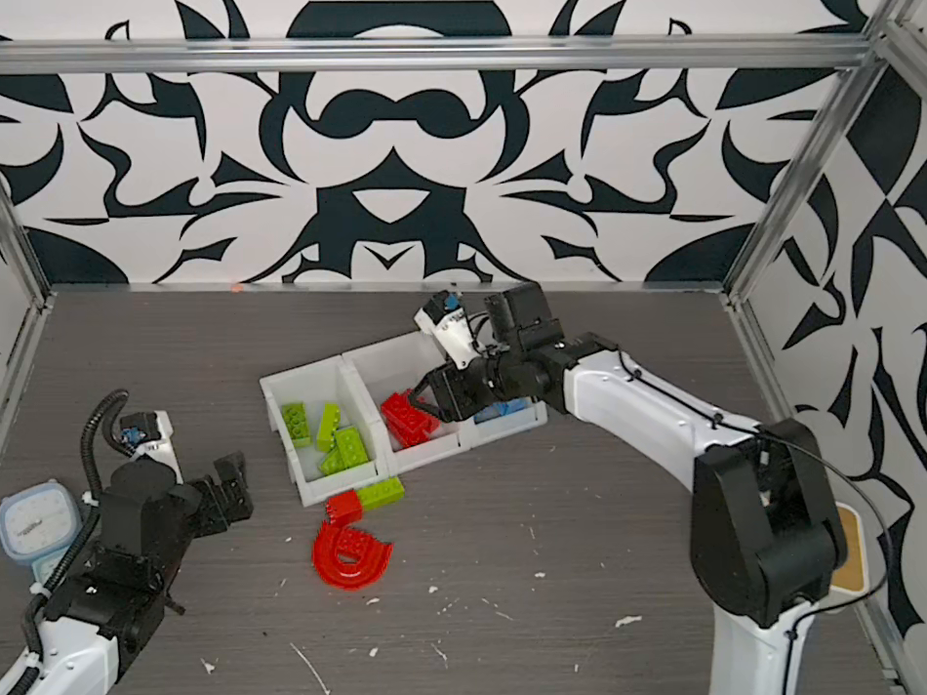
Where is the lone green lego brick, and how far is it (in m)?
(295, 413), 1.044 m
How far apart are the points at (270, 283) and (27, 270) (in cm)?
39.9
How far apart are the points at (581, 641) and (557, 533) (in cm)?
13.6
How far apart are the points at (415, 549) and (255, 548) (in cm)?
20.5
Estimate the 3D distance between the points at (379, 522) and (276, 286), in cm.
49.6
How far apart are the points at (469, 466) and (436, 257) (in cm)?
39.6
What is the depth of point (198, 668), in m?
0.856
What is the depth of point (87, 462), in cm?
60.7
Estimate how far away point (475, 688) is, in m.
0.839
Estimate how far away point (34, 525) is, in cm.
92.2
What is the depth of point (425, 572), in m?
0.930
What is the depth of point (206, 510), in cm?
76.0
